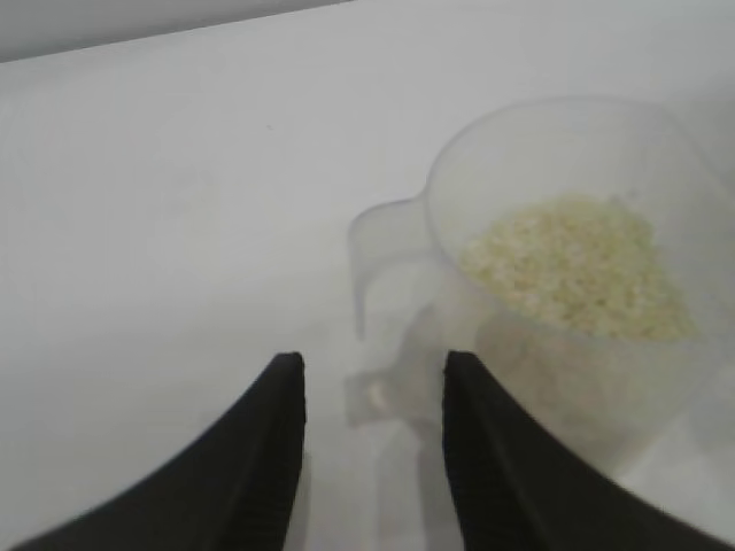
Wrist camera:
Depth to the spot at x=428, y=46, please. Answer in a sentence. Measured from the camera, the spot at x=428, y=46 is 324 mm away.
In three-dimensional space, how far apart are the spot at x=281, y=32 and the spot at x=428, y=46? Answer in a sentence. A straight line from the spot at x=281, y=32 to the spot at x=428, y=46 would be 89 mm long.
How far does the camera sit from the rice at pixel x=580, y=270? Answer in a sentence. From the viewpoint of this photo, the rice at pixel x=580, y=270 is 151 mm away.
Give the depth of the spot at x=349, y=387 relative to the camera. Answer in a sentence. Measured from the camera, the spot at x=349, y=387 is 193 mm away.
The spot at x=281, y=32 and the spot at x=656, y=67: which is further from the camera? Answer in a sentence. Of the pair the spot at x=281, y=32 and the spot at x=656, y=67, the one farther out is the spot at x=281, y=32.
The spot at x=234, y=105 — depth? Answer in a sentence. Seen from the camera, the spot at x=234, y=105 lies at a depth of 305 mm.
